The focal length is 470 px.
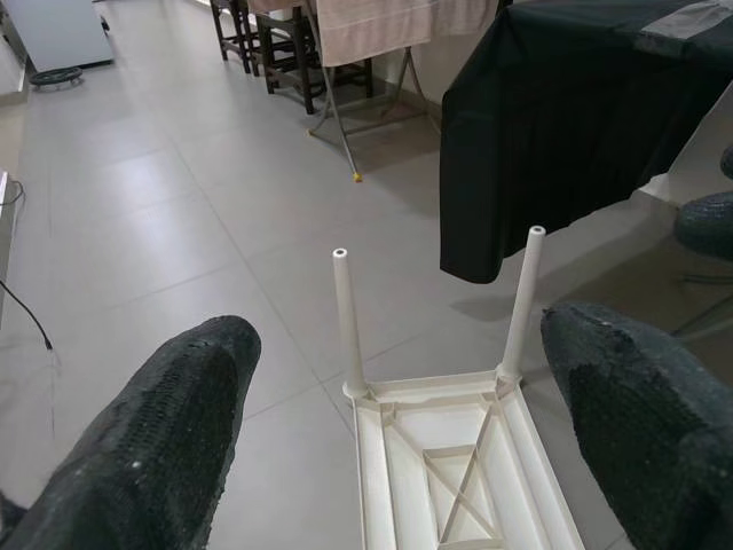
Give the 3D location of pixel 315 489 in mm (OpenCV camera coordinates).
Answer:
(-109, 389, 866)

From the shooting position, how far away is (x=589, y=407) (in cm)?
8.2

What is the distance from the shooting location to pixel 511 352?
94.5 cm

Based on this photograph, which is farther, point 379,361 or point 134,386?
point 379,361

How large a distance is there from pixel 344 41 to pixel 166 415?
1.418 metres

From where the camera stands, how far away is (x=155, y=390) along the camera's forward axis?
70 mm

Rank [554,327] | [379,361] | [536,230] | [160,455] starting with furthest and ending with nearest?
[379,361]
[536,230]
[554,327]
[160,455]

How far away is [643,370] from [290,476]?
916 millimetres

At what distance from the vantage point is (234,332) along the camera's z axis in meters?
0.089

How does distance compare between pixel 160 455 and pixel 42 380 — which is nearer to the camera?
pixel 160 455

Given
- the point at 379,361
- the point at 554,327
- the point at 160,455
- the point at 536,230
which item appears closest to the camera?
the point at 160,455

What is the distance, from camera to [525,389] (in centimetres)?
100.4

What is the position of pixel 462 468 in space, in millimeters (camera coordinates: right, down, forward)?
(161, 345, 858)

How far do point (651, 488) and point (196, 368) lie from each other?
71 millimetres

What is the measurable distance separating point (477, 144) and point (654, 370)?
81.9 cm

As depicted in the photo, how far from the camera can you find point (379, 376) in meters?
1.050

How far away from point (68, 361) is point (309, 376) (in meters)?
0.611

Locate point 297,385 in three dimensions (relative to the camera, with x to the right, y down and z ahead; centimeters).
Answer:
(-17.2, 23.8, 104.9)

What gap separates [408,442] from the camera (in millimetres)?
900

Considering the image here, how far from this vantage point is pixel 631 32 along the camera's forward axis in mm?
553

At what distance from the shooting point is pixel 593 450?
82 mm

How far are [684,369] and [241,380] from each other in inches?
2.90

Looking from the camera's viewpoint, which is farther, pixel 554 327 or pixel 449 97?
pixel 449 97
